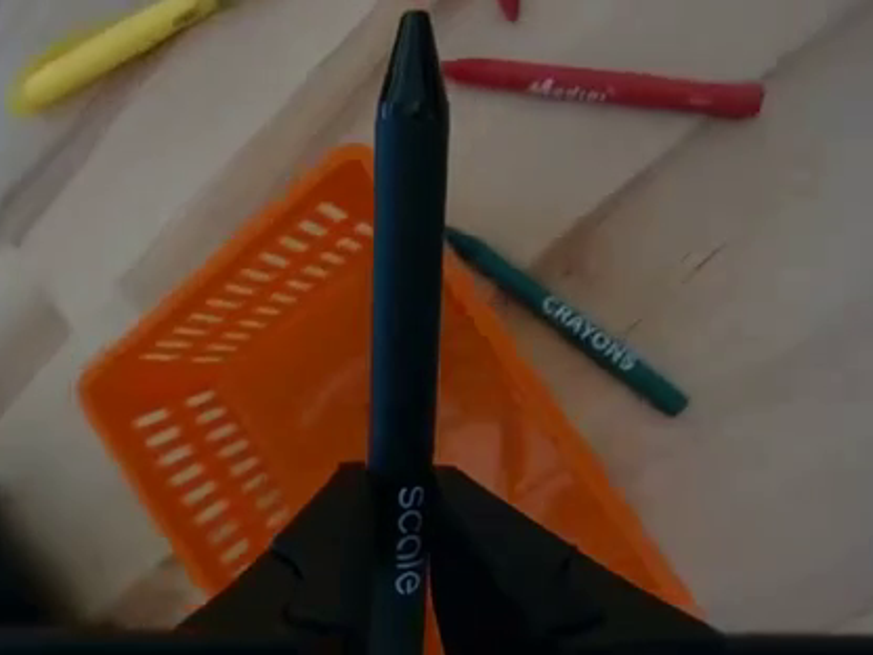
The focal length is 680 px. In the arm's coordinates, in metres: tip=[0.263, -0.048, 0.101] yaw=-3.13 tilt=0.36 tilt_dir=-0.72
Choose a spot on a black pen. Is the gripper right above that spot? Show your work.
Black pen: pixel (406, 252)
Where the gripper would land: (473, 405)
Gap right in the image ≈ 0.003 m
Gap up in the image ≈ 0.038 m
Image right, in the arm's axes = (cos(yaw), sin(yaw)) = (cos(-3.13), sin(-3.13)) = (-1.000, -0.012)
Image up, in the arm's axes = (-sin(yaw), cos(yaw)) = (0.012, -1.000)
Move = gap right × image right + gap up × image up = 0.003 × (-1.000, -0.012) + 0.038 × (0.012, -1.000) = (-0.003, -0.038) m
Target = tip + move = (0.263, -0.048) + (-0.003, -0.038) = (0.260, -0.086) m
Length of the move = √((-0.003)² + (-0.038)²) = 0.038 m
Lined up (within 0.02 m)? 0.038 ≥ 0.02, so no
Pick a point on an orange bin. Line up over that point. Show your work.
Orange bin: pixel (246, 420)
Where the gripper would land: (473, 405)
Gap right in the image ≈ -0.080 m
Gap up in the image ≈ -0.009 m
Image right, in the arm's axes = (cos(yaw), sin(yaw)) = (cos(-3.13), sin(-3.13)) = (-1.000, -0.012)
Image up, in the arm's axes = (-sin(yaw), cos(yaw)) = (0.012, -1.000)
Move = gap right × image right + gap up × image up = -0.080 × (-1.000, -0.012) + (-0.009) × (0.012, -1.000) = (0.080, 0.010) m
Target = tip + move = (0.263, -0.048) + (0.080, 0.010) = (0.343, -0.038) m
Length of the move = √(0.080² + 0.010²) = 0.081 m
Lined up before the move (within 0.02 m)? 0.081 ≥ 0.02, so no
